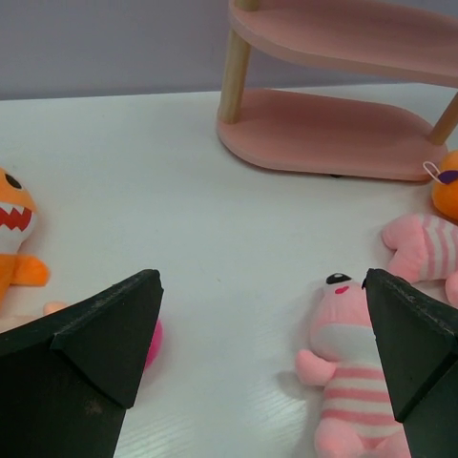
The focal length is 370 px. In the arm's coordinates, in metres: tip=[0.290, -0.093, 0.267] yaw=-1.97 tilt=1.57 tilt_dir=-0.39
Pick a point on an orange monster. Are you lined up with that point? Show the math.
Orange monster: pixel (2, 207)
Spot straight below the gripper: (218, 423)
Error right in the picture: about -0.228 m
Error up in the picture: about 0.161 m
Picture right, in the arm's axes = (cos(yaw), sin(yaw)) = (cos(-1.97), sin(-1.97)) = (-0.389, -0.921)
Picture up, in the arm's axes = (-sin(yaw), cos(yaw)) = (0.921, -0.389)
Move = error right * picture right + error up * picture up = -0.228 * (-0.389, -0.921) + 0.161 * (0.921, -0.389) = (0.237, 0.147) m
Target = tip + move = (0.290, -0.093) + (0.237, 0.147) = (0.527, 0.054) m
Distance to move = sqrt(0.237^2 + 0.147^2) = 0.279 m
Lined up (within 0.02 m)? 0.279 >= 0.02, so no
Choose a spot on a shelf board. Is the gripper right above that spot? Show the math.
Shelf board: pixel (396, 42)
Spot straight below the gripper: (218, 423)
Error right in the picture: about 0.165 m
Error up in the picture: about 0.395 m
Picture right, in the arm's axes = (cos(yaw), sin(yaw)) = (cos(-1.97), sin(-1.97)) = (-0.389, -0.921)
Picture up, in the arm's axes = (-sin(yaw), cos(yaw)) = (0.921, -0.389)
Move = error right * picture right + error up * picture up = 0.165 * (-0.389, -0.921) + 0.395 * (0.921, -0.389) = (0.300, -0.306) m
Target = tip + move = (0.290, -0.093) + (0.300, -0.306) = (0.590, -0.399) m
Distance to move = sqrt(0.300^2 + (-0.306)^2) = 0.429 m
Lined up (within 0.02 m)? 0.429 >= 0.02, so no
